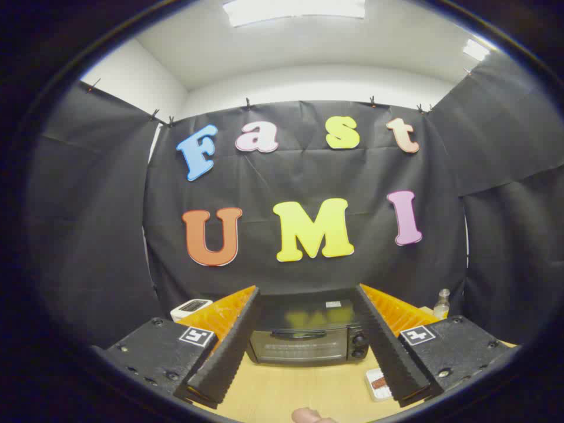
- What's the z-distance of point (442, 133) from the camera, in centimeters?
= 80.1
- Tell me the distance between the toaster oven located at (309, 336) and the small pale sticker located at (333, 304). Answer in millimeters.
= 224
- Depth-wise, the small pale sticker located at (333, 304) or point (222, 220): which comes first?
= small pale sticker located at (333, 304)
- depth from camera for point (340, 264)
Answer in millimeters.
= 791
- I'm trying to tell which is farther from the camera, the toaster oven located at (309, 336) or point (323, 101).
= point (323, 101)
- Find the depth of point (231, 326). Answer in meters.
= 0.084
